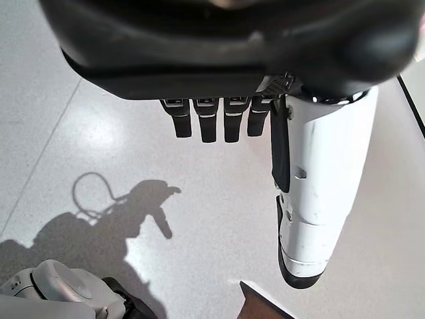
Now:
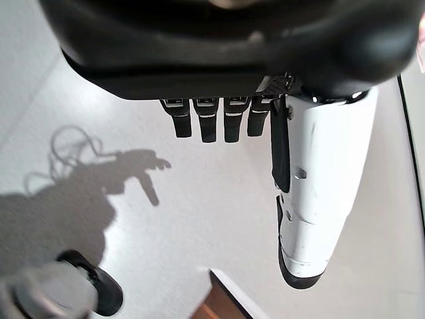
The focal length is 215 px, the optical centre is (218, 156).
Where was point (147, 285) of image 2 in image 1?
[178, 302]
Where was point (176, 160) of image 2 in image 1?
[189, 173]
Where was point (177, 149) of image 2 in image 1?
[189, 161]
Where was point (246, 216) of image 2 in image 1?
[268, 221]
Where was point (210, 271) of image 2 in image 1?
[240, 282]
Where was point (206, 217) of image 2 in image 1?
[228, 226]
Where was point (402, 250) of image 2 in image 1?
out of view
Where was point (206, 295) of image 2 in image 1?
[241, 308]
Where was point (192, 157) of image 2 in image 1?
[206, 168]
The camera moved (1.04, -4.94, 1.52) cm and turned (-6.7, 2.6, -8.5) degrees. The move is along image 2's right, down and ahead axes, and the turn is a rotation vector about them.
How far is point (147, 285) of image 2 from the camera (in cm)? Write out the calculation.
Match in image 1: (178, 302)
Lens distortion: small
Corrected for the turn = (178, 302) rotated by (6.7, -2.6, 8.5) degrees = (153, 262)
Disparity in y = 262 - 285 = -23 px
Pixels from centre = 262 - 156 = 106 px
Depth = (focal length · move down - pixels from centre · move ahead) / disparity = (215 · (-4.94) - 106 · 1.52) / (-23) = (-1062.1 - 161.12) / (-23) = -1223.22 / (-23) = 53.2 cm
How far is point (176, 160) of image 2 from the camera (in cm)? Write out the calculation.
Match in image 1: (189, 173)
Lens distortion: small
Corrected for the turn = (189, 173) rotated by (6.7, -2.6, 8.5) degrees = (179, 143)
Disparity in y = 143 - 160 = -17 px
Pixels from centre = 143 - 156 = -13 px
Depth = (focal length · move down - pixels from centre · move ahead) / disparity = (215 · (-4.94) - (-13) · 1.52) / (-17) = (-1062.1 - (-19.76)) / (-17) = -1042.34 / (-17) = 61.3 cm
